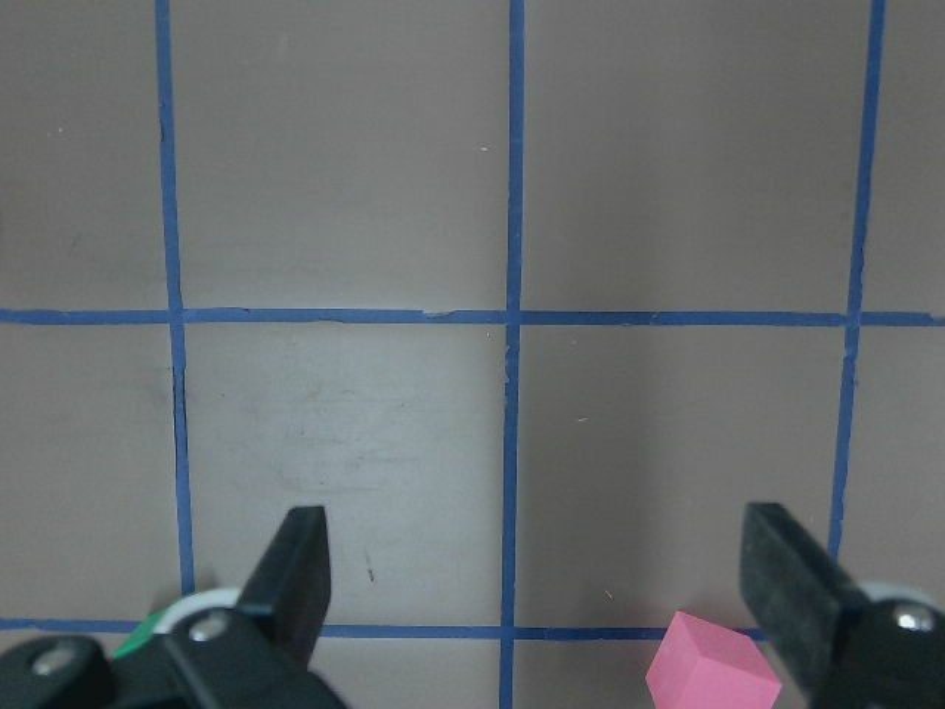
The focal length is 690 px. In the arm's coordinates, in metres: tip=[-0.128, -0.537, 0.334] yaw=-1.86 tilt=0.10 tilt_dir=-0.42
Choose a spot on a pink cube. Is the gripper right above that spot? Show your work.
Pink cube: at (706, 665)
Spot straight below the gripper: (506, 357)
Offset right in the picture: about 0.127 m
Offset up in the picture: about -0.198 m
Picture right, in the arm's axes = (cos(yaw), sin(yaw)) = (cos(-1.86), sin(-1.86)) = (-0.285, -0.958)
Picture up, in the arm's axes = (-sin(yaw), cos(yaw)) = (0.958, -0.285)
Move = offset right * picture right + offset up * picture up = 0.127 * (-0.285, -0.958) + (-0.198) * (0.958, -0.285) = (-0.226, -0.065) m
Target = tip + move = (-0.128, -0.537) + (-0.226, -0.065) = (-0.354, -0.602) m
Length of the move = sqrt((-0.226)^2 + (-0.065)^2) = 0.235 m
Lined up (within 0.02 m)? 0.235 >= 0.02, so no
